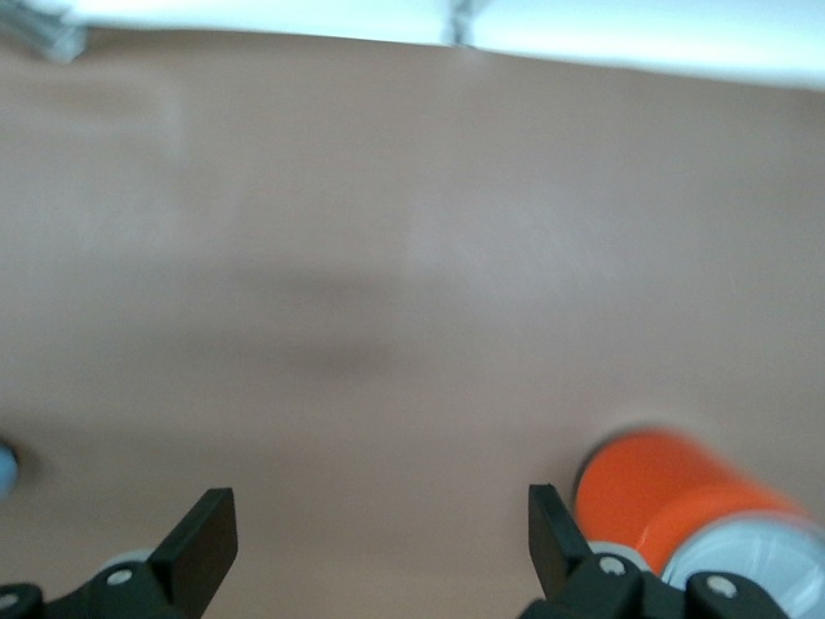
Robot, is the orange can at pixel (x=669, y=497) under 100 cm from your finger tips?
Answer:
yep
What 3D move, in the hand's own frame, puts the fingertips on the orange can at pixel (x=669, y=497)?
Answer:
right by 24.8 cm, down by 14.5 cm and forward by 27.7 cm
